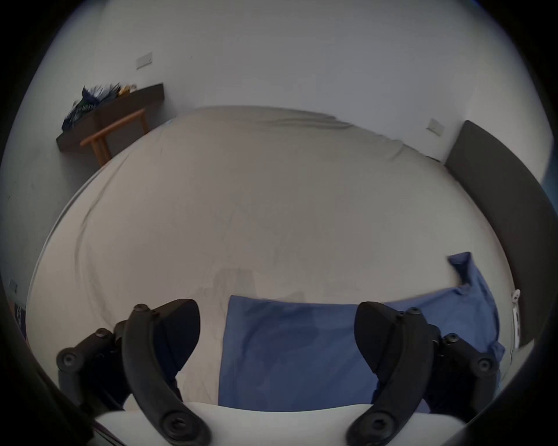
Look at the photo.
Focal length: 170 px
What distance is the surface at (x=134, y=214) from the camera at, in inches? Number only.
10
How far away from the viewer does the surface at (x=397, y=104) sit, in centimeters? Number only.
71
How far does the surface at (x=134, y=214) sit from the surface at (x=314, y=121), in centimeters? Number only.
85
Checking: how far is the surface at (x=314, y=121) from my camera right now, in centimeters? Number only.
73
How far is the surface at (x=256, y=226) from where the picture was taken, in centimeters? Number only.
27
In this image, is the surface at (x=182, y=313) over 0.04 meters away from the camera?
Yes.
